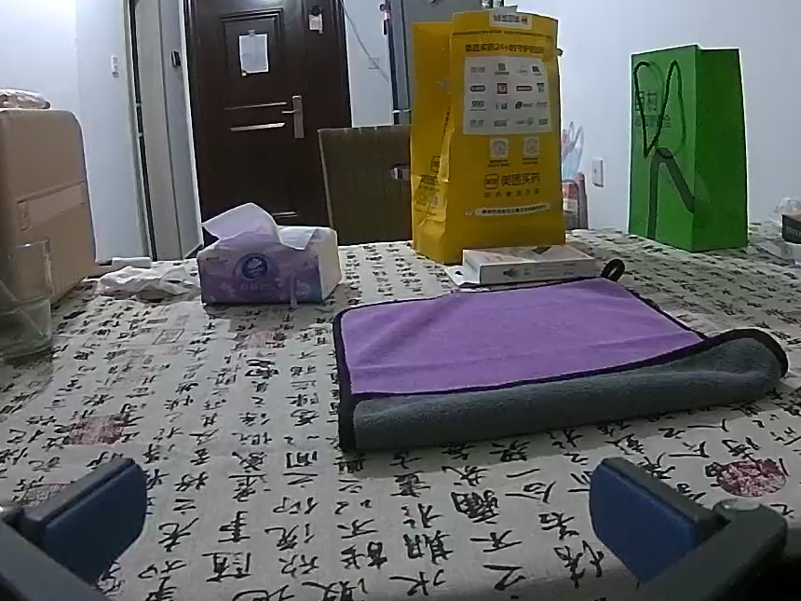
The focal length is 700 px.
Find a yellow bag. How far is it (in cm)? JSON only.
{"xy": [484, 141], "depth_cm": 78.9}
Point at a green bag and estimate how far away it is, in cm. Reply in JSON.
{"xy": [686, 195], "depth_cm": 81.8}
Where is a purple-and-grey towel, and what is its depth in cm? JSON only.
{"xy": [525, 360], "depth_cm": 49.2}
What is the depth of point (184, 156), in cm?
473.1
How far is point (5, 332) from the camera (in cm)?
57.3
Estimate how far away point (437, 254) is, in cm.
85.1
